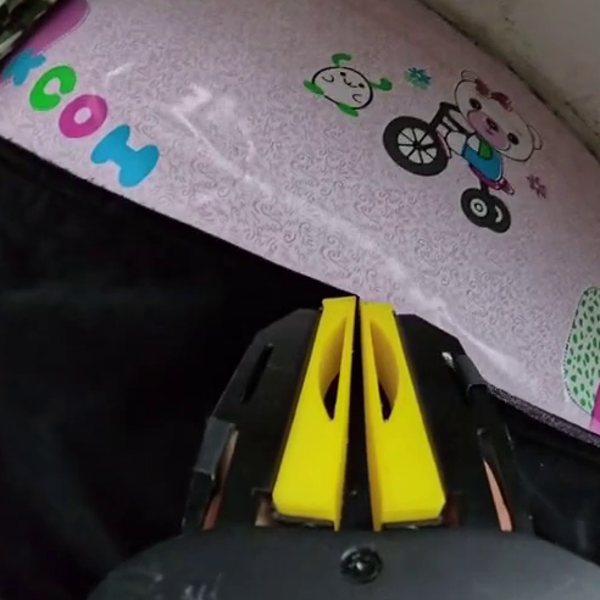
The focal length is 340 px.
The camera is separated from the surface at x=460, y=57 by 310 mm.
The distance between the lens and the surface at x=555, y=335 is 268 mm.
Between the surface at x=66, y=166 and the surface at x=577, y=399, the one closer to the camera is the surface at x=66, y=166.
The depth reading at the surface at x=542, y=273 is 277 mm.
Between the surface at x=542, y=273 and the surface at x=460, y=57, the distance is 266 mm.
